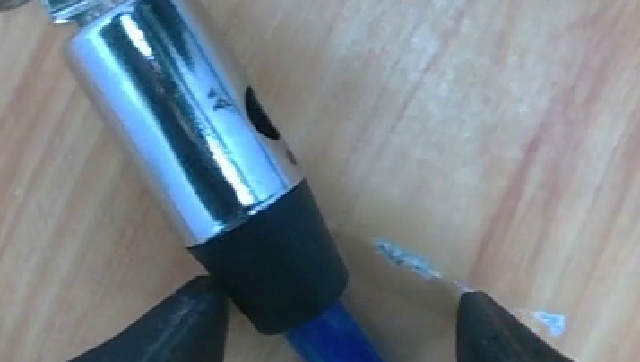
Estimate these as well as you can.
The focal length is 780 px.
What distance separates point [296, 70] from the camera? That's 0.148 m.
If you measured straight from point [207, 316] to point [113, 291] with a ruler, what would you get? I'd say 0.033 m.
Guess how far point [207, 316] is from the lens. Its depth is about 0.128 m.
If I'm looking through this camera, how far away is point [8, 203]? The camera is 0.150 m from point [8, 203].
